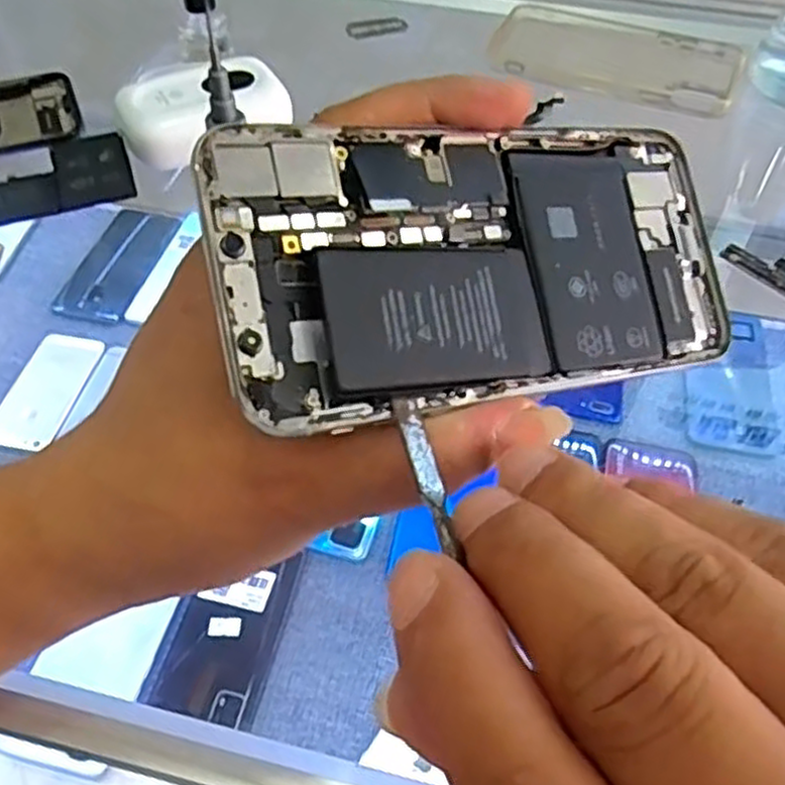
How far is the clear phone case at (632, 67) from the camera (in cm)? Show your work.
Opposite edges: (493, 33), (736, 83)
Physical size across the line of sight ≈ 15.7 cm
Apparent size = √((736 - 493)² + (83 - 33)²) = 248 px
Focal length ≈ 750 px
Depth = focal length · physical size / apparent size = 750 · 15.7 / 248 = 47.5 cm
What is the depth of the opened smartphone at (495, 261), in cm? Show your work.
Opposite edges: (211, 285), (698, 197)
Physical size across the line of sight ≈ 12.4 cm
Apparent size = √((698 - 211)² + (285 - 197)²) = 495 px
Depth = focal length · physical size / apparent size = 750 · 12.4 / 495 = 18.8 cm
